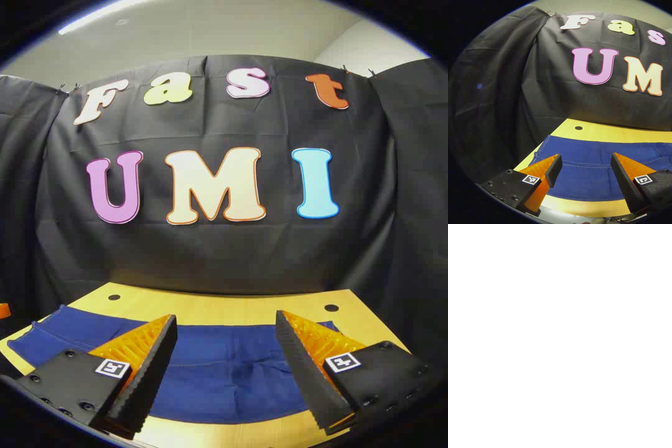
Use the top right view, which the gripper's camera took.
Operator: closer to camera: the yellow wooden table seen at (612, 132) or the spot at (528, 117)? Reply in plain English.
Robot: Depth-wise, of the yellow wooden table seen at (612, 132) and the spot at (528, 117), the nearer is the yellow wooden table seen at (612, 132).
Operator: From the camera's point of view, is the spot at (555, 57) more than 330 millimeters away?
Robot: Yes
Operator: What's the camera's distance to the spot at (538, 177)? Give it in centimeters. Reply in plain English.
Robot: The spot at (538, 177) is at a depth of 8.0 centimeters.
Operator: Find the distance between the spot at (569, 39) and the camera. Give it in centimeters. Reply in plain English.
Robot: In this image, the depth of the spot at (569, 39) is roughly 54.7 centimeters.
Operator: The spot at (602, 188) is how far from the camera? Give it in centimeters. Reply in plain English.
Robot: The estimated depth of the spot at (602, 188) from the camera is 18.4 centimeters.
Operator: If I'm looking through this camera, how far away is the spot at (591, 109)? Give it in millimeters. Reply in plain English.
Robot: In camera coordinates, the spot at (591, 109) has a depth of 611 millimeters.
